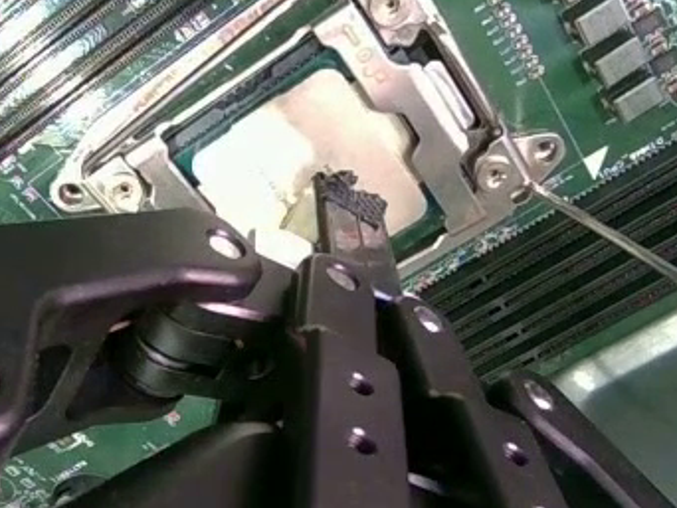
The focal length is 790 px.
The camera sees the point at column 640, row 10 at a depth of 170 millimetres.
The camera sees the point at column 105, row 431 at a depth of 214 millimetres.
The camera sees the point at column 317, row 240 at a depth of 146 millimetres.
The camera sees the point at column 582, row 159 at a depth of 188 millimetres.
